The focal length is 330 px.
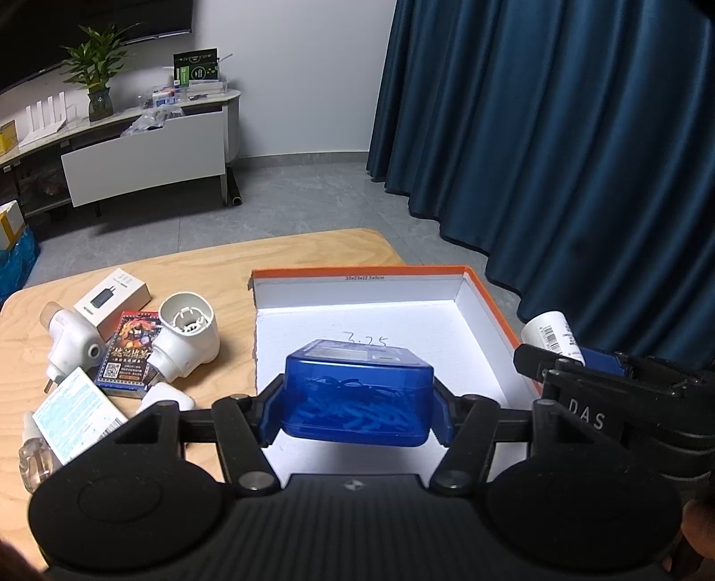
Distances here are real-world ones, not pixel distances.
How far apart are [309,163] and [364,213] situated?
1.743 ft

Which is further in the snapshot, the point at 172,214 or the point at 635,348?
the point at 172,214

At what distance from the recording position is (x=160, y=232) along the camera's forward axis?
1045 millimetres

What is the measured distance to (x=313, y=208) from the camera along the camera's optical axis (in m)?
1.279

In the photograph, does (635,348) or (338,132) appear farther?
(338,132)

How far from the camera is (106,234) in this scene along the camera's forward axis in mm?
1006

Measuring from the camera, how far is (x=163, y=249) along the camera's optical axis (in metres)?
0.981

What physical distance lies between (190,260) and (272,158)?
52.73 inches

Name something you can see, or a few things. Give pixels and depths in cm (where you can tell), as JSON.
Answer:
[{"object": "blue see-through plastic box", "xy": [358, 393]}, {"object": "pale green-printed box", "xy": [74, 414]}, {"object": "white charger box", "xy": [112, 297], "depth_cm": 27.2}, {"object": "card pack", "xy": [130, 353], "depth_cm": 23.9}, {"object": "clear little bottle", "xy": [31, 461]}, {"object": "tray", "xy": [483, 295], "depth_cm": 31.9}]

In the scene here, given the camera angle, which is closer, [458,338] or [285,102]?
[458,338]

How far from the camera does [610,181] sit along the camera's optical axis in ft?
1.958

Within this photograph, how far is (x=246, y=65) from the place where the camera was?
111.3 cm

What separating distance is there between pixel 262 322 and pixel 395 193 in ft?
4.262

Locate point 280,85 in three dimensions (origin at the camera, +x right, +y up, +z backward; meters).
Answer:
(-0.355, 1.004, -1.238)

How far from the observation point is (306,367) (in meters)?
0.117

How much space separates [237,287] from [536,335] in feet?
0.957

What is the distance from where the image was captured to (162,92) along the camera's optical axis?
884 millimetres

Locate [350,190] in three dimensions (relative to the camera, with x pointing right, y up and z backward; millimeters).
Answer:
(-39, 526, -1444)
